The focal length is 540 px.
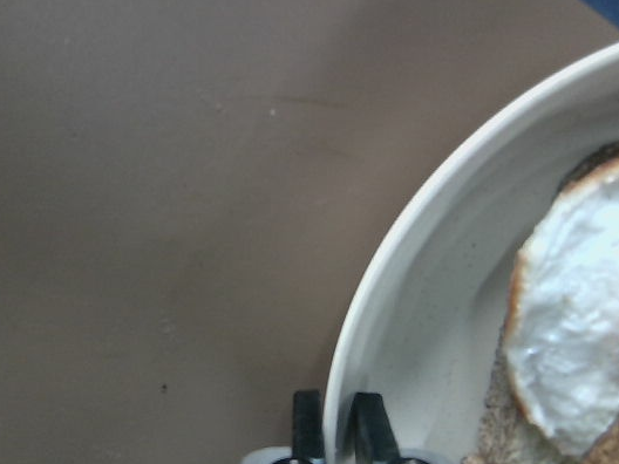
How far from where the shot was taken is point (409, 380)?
151 millimetres

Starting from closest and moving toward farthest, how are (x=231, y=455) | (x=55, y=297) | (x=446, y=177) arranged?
(x=446, y=177)
(x=55, y=297)
(x=231, y=455)

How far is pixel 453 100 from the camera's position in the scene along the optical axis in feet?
0.47

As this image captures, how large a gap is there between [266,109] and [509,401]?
10.3 centimetres

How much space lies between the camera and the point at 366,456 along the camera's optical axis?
128mm

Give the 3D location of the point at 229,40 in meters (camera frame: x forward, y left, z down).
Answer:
(0.132, 0.020, -0.047)

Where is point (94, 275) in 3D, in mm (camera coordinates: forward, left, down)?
(145, 58, 12)

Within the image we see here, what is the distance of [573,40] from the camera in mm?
144

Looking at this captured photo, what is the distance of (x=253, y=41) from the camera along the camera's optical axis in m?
0.13

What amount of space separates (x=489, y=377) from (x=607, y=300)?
3.9 cm

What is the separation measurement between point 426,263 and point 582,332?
0.134 ft

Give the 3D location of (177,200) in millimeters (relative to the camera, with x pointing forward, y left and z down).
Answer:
(142, 35, -8)

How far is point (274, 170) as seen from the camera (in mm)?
143

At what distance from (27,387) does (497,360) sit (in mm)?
132

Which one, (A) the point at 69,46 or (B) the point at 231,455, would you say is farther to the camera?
(B) the point at 231,455

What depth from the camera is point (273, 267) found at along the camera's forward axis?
5.96 inches

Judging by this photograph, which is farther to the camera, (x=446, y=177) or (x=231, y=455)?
(x=231, y=455)

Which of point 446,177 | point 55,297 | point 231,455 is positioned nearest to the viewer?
point 446,177

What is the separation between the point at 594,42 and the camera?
0.477 feet

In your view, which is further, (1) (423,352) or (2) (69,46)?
(1) (423,352)

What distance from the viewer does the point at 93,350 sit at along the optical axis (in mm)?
151

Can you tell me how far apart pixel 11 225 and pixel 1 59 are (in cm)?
4.1

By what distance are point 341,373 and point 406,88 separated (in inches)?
2.95
